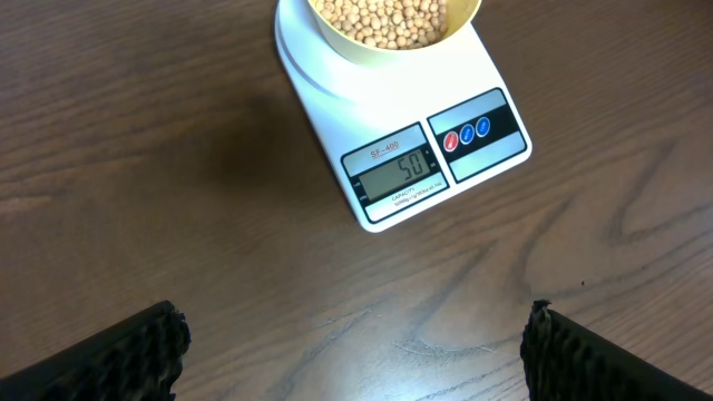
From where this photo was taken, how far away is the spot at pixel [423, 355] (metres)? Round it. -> About 0.27 m.
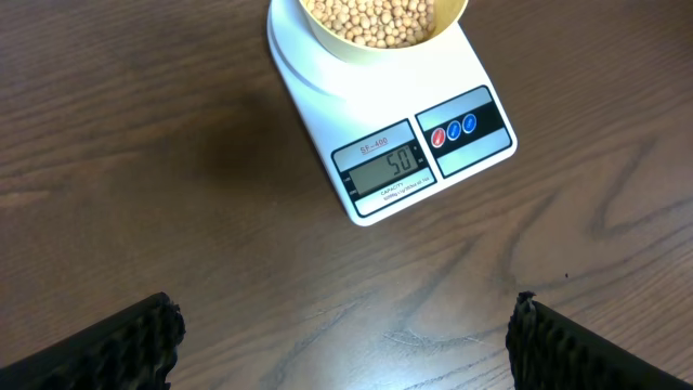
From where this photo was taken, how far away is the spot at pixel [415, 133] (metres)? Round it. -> About 0.27 m.
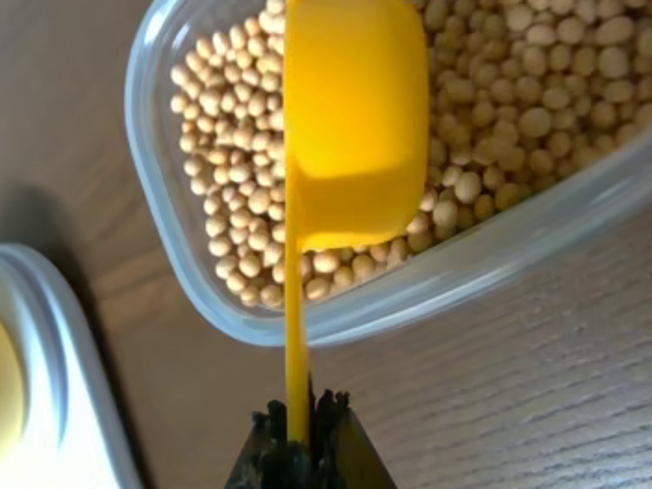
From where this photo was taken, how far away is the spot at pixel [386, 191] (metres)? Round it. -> About 0.13 m.
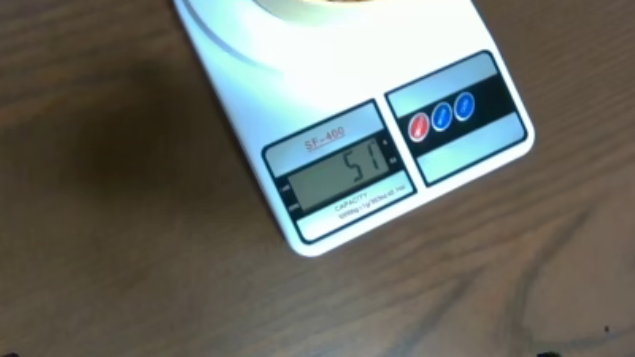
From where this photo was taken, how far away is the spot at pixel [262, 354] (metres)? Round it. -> About 0.26 m.
